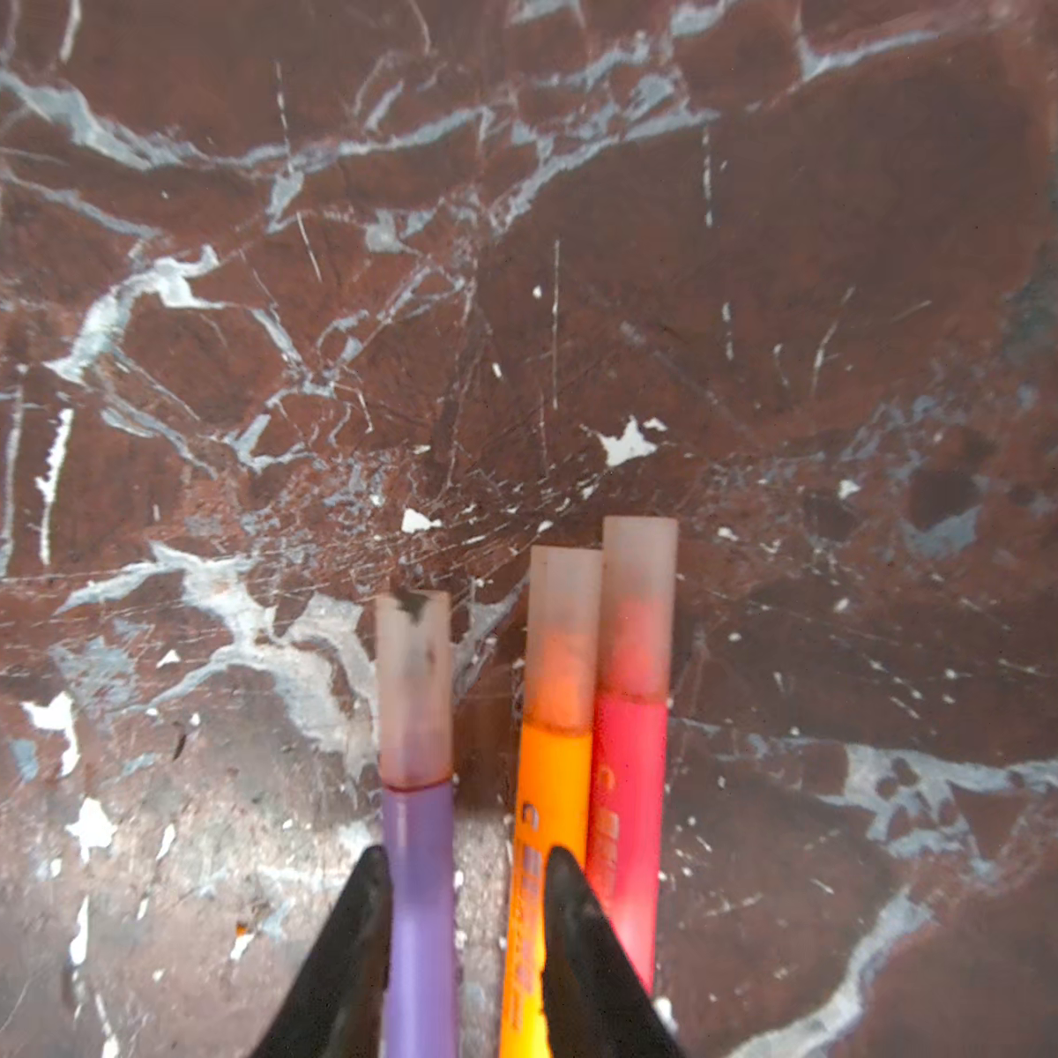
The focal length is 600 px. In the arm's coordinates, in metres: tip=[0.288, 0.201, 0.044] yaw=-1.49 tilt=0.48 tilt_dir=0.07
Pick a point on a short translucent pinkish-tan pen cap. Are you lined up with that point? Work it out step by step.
Short translucent pinkish-tan pen cap: pixel (413, 711)
Where the gripper would land: (452, 812)
Gap right in the picture ≈ -0.008 m
Gap up in the picture ≈ 0.019 m
Picture right, in the arm's axes = (cos(yaw), sin(yaw)) = (cos(-1.49), sin(-1.49)) = (0.081, -0.997)
Picture up, in the arm's axes = (-sin(yaw), cos(yaw)) = (0.997, 0.081)
Move = gap right · picture right + gap up · picture up = -0.008 · (0.081, -0.997) + 0.019 · (0.997, 0.081) = (0.018, 0.010) m
Target = tip + move = (0.288, 0.201) + (0.018, 0.010) = (0.306, 0.211) m
Length of the move = √(0.018² + 0.010²) = 0.021 m
Lined up (within 0.02 m)? 0.021 ≥ 0.02, so no
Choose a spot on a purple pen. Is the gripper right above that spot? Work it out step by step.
Purple pen: pixel (419, 912)
Where the gripper would land: (452, 812)
Gap right in the picture ≈ -0.006 m
Gap up in the picture ≈ -0.018 m
Picture right, in the arm's axes = (cos(yaw), sin(yaw)) = (cos(-1.49), sin(-1.49)) = (0.081, -0.997)
Picture up, in the arm's axes = (-sin(yaw), cos(yaw)) = (0.997, 0.081)
Move = gap right · picture right + gap up · picture up = -0.006 · (0.081, -0.997) + (-0.018) · (0.997, 0.081) = (-0.018, 0.005) m
Target = tip + move = (0.288, 0.201) + (-0.018, 0.005) = (0.270, 0.206) m
Length of the move = √((-0.018)² + 0.005²) = 0.019 m
Lined up (within 0.02 m)? 0.019 < 0.02, so yes
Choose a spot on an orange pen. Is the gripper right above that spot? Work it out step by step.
Orange pen: pixel (554, 773)
Where the gripper would land: (452, 812)
Gap right in the picture ≈ 0.020 m
Gap up in the picture ≈ 0.005 m
Picture right, in the arm's axes = (cos(yaw), sin(yaw)) = (cos(-1.49), sin(-1.49)) = (0.081, -0.997)
Picture up, in the arm's axes = (-sin(yaw), cos(yaw)) = (0.997, 0.081)
Move = gap right · picture right + gap up · picture up = 0.020 · (0.081, -0.997) + 0.005 · (0.997, 0.081) = (0.007, -0.020) m
Target = tip + move = (0.288, 0.201) + (0.007, -0.020) = (0.295, 0.181) m
Length of the move = √(0.007² + (-0.020)²) = 0.021 m
Lined up (within 0.02 m)? 0.021 ≥ 0.02, so no
